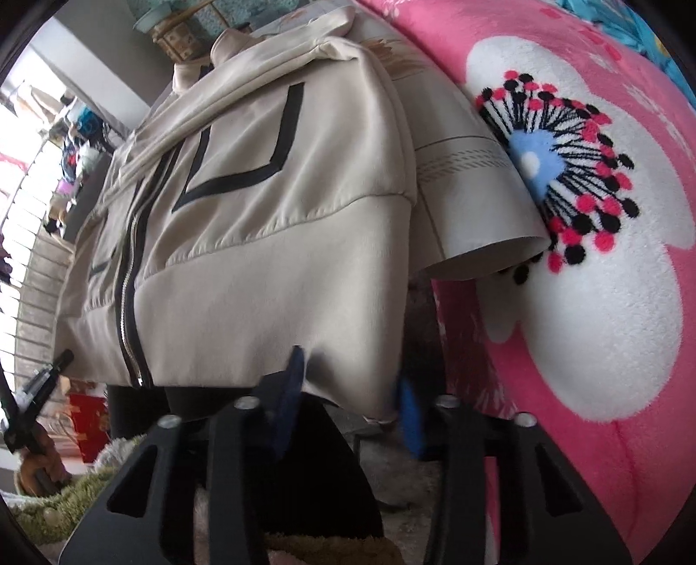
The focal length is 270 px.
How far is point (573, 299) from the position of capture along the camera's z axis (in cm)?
8.8

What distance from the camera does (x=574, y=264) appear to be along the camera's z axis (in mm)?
87

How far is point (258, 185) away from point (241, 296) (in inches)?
3.03

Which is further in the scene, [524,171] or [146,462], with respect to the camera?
[524,171]

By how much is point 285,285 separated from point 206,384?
94mm

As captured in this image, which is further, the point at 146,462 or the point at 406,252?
the point at 406,252

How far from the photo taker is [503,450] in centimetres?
6.2

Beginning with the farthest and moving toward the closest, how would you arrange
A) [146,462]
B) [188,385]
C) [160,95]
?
[160,95], [188,385], [146,462]

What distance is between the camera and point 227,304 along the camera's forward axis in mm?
151

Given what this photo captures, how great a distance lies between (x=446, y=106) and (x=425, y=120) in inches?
0.81

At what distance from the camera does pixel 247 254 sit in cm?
15.1

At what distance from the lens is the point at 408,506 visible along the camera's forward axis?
1.504 feet

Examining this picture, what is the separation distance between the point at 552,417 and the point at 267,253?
6.98 inches

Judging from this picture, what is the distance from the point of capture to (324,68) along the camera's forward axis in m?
0.189

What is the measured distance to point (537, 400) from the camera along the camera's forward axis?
0.106 m

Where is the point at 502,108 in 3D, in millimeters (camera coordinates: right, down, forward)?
(99, -113, 118)

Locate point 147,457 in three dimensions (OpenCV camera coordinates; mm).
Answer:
(-57, 49, 49)
